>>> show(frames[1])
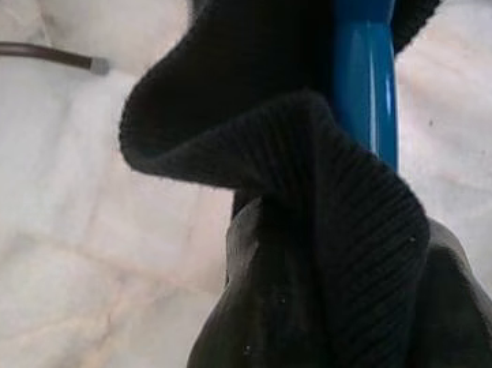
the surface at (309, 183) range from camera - 2.9 in
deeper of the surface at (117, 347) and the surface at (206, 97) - the surface at (117, 347)
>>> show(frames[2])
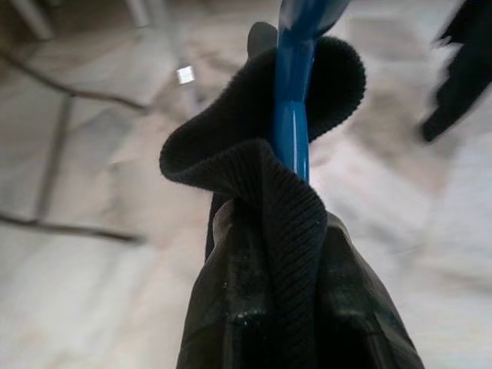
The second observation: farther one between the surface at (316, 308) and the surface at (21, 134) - the surface at (21, 134)
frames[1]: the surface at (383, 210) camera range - 2.4 in
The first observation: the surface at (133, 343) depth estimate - 27.9 in
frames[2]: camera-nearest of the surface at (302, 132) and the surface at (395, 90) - the surface at (302, 132)
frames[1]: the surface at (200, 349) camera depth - 2.5 in
